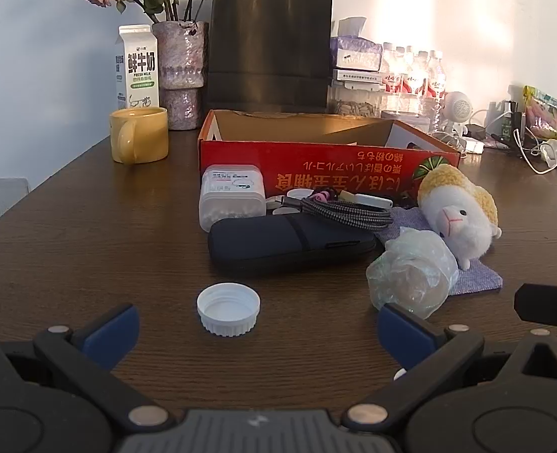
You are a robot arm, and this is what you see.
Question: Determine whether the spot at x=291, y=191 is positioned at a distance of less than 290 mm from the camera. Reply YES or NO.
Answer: NO

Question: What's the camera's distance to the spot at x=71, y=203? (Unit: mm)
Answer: Roughly 401 mm

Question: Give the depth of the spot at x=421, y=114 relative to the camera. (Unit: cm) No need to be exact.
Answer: Roughly 85 cm

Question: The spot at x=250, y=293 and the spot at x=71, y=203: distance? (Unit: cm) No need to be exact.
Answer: Roughly 28 cm

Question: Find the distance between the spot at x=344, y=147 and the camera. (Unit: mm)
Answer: Roughly 411 mm

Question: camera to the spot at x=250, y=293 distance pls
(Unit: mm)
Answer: Roughly 249 mm

